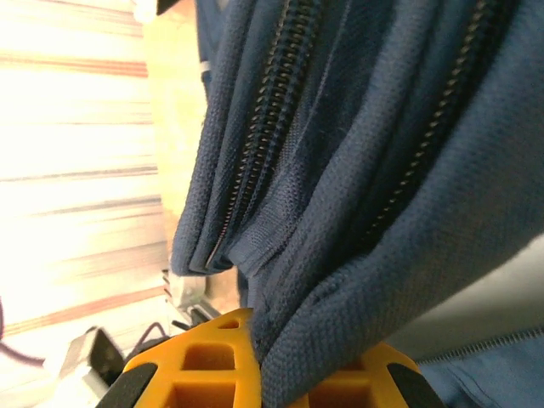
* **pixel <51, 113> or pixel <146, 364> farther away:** pixel <51, 113>
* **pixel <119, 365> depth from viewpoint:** 25.7 cm
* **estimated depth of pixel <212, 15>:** 28.8 cm
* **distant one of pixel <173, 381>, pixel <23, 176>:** pixel <23, 176>
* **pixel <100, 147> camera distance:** 72.6 cm
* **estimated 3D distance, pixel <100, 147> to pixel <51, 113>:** 11.0 cm
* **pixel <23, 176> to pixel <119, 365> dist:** 57.9 cm
